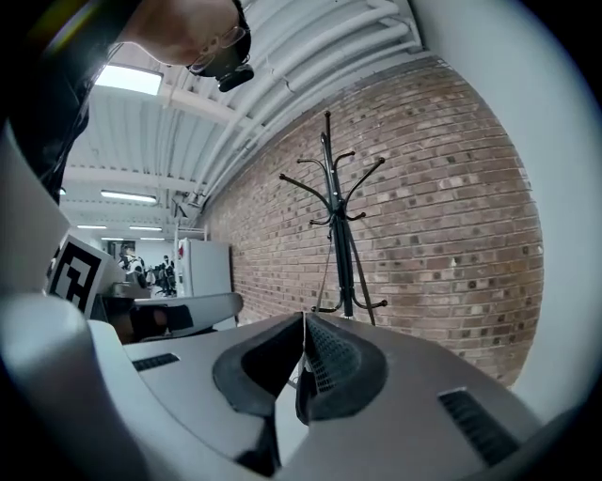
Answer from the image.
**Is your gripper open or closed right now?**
It looks closed or nearly closed, with the tips of its dark fingers close together.

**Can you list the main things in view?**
I can see a dark coat stand, a brick wall, white ceiling pipes, ceiling lights, a black-and-white marker and my gripper's fingers.

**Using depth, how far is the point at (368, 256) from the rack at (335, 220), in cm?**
about 36.3 centimetres

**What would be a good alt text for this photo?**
A fisheye view over a gripper towards a dark coat stand in front of a brick wall, under a white ceiling with pipes.

